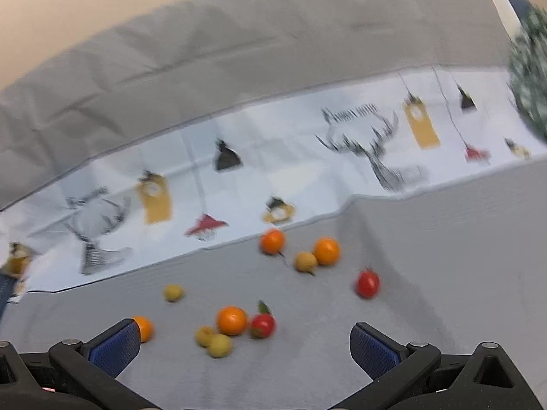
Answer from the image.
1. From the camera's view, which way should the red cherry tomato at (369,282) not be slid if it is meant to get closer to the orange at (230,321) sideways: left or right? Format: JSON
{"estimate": "right"}
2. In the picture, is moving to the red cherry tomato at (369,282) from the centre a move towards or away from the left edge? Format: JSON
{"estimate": "away from"}
